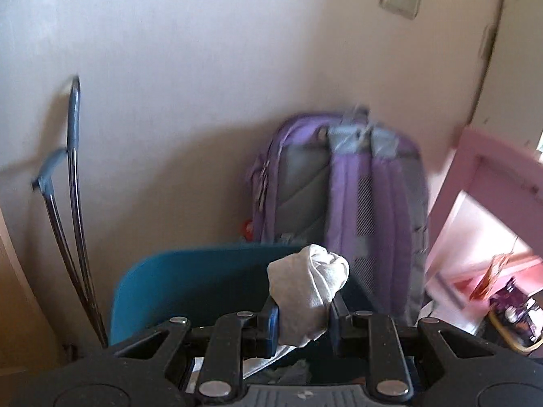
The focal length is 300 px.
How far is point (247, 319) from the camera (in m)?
0.10
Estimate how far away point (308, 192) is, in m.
0.47
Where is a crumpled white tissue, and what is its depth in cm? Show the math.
Location: (307, 289)
Edge pixels: (274, 301), (340, 289)
Size in pixels = √((340 - 274)² + (301 - 289)²) = 67 px
Real size ≈ 3.0 cm
Depth = focal length · real size / size in pixels = 300 · 3.0 / 67 = 13.4 cm
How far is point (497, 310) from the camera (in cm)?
82.5
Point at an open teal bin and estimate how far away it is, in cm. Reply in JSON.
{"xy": [177, 281], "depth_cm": 28.7}
